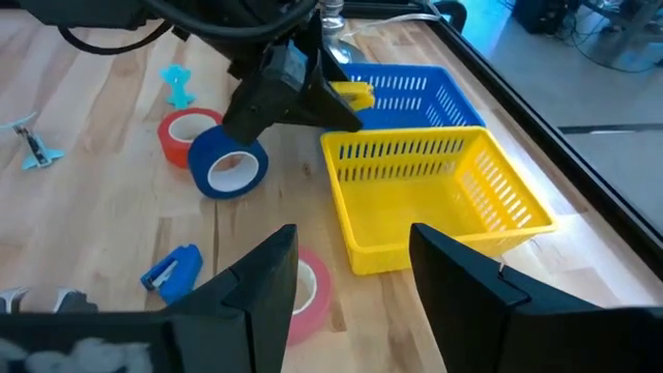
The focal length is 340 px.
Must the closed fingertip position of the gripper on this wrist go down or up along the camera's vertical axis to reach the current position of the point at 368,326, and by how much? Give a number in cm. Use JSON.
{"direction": "down", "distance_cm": 7.8}

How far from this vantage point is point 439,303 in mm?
93

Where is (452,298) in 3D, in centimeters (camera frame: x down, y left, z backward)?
(2.8, -3.0, -8.3)

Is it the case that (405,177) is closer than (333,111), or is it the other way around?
(333,111)

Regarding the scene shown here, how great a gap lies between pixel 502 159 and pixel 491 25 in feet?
11.23

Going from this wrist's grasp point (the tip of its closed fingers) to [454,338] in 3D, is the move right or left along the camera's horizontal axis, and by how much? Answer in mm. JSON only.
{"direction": "right", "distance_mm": 20}

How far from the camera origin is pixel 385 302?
0.799ft

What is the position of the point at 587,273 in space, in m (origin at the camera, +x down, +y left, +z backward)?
(0.073, -0.215, -0.278)

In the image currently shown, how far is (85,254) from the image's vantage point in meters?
0.24

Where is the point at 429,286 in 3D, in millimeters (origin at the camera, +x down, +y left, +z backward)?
(29, -29, -99)

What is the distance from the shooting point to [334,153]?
0.29m

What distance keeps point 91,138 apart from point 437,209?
337 mm

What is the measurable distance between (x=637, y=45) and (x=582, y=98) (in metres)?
1.00

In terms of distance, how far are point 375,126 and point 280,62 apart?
0.22m

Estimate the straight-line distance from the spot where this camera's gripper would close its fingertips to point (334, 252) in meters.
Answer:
0.16

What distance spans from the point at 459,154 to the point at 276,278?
0.920ft

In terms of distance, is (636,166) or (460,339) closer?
(460,339)

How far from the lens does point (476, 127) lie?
30.1cm

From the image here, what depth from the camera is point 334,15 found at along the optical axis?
1.224ft

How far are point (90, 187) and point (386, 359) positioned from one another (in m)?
0.27

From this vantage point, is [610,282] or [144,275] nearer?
[144,275]

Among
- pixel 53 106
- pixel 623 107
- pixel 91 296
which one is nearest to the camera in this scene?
pixel 91 296

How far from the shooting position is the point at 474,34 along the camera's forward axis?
2895 mm

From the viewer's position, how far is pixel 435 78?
14.99 inches

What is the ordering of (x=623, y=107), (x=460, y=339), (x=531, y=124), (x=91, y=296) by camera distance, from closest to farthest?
1. (x=460, y=339)
2. (x=91, y=296)
3. (x=531, y=124)
4. (x=623, y=107)

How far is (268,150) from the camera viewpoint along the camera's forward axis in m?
0.34

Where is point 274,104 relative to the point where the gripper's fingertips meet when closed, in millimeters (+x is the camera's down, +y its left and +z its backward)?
(-63, 41, -73)
